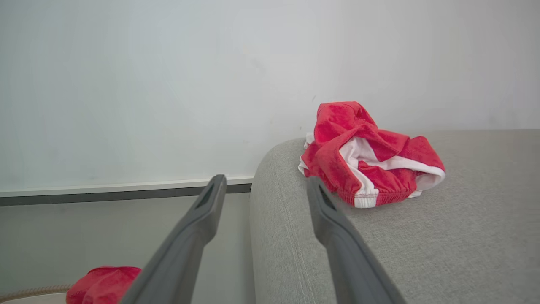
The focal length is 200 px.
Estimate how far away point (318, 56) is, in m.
0.524
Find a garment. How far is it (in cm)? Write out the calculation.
Location: (376, 165)
Edge pixels: (313, 132), (424, 190)
Size in the image = sqrt((424 - 313)^2 + (190 - 132)^2) = 125 px
Actual size: about 13.8 cm
Depth = focal length * actual size / size in the image = 200 * 13.8 / 125 = 22.1 cm
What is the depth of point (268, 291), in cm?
23.0
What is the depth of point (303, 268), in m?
0.204
